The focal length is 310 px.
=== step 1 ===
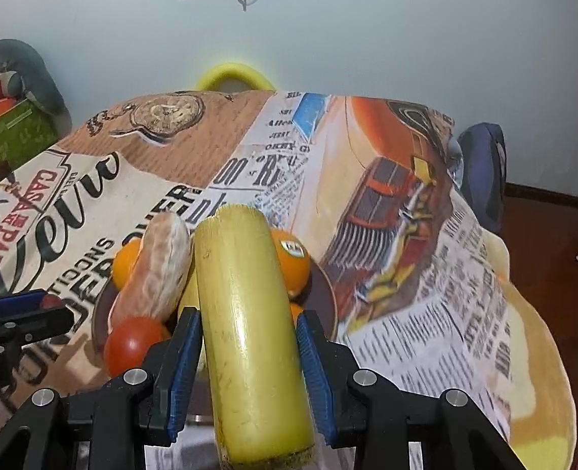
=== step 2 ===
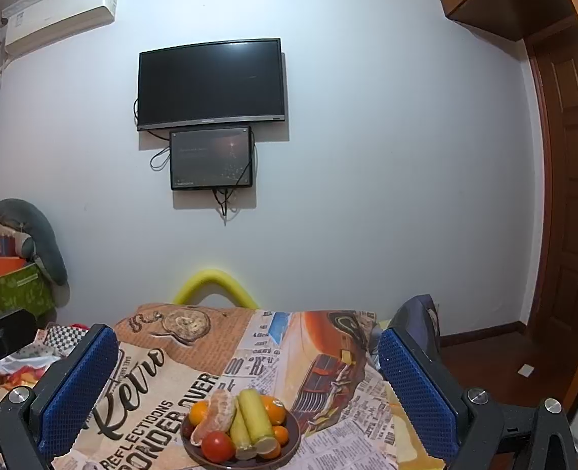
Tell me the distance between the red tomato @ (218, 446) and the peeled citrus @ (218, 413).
~64 millimeters
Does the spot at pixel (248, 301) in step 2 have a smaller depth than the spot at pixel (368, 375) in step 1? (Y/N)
N
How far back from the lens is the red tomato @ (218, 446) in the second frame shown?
~351 millimeters
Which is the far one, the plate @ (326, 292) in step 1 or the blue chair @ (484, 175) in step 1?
the blue chair
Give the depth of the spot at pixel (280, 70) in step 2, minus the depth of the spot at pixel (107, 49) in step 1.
331 millimeters
